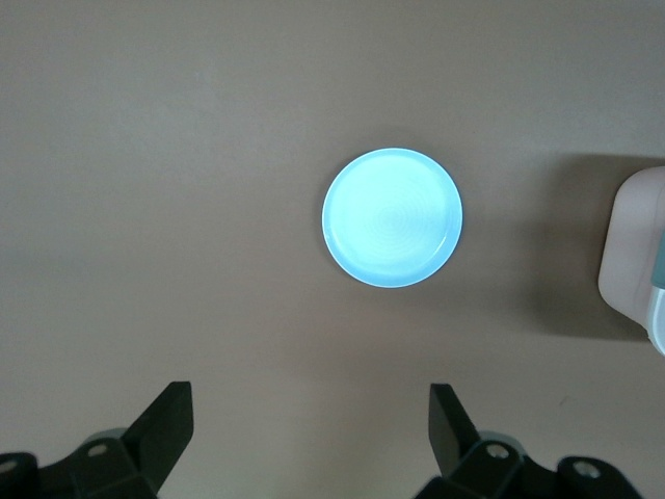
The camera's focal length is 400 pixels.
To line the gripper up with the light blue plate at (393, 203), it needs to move 0.087 m right.
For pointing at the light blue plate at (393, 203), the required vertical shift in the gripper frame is up.
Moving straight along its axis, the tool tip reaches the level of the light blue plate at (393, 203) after 0.391 m.
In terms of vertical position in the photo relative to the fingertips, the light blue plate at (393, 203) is further up.
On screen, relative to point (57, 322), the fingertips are lower.
